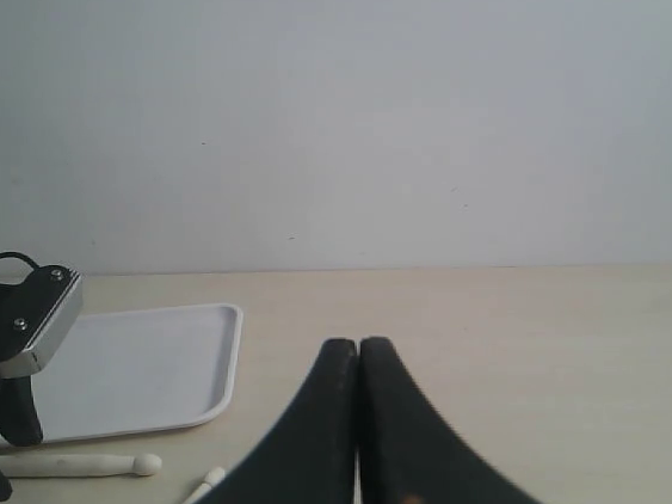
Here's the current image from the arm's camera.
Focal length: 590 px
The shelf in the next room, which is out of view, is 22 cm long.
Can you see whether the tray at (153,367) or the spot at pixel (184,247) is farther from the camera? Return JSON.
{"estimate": "spot at pixel (184,247)"}

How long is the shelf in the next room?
22 cm

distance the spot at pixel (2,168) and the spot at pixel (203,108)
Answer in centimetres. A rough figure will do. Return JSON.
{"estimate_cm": 24}

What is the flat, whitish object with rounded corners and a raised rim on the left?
A tray

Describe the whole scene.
A pale table stands in front of a plain, light grey wall. On the left are a whitish tray, a black and silver mechanical device and two pale sticks with rounded ends. Dark gripper fingers reach in from the bottom centre, and the right side of the table is empty.

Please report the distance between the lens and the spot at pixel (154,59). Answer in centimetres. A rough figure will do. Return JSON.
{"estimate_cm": 61}

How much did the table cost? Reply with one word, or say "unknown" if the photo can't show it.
Unknown

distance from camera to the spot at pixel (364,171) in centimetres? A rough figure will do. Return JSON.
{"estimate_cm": 65}

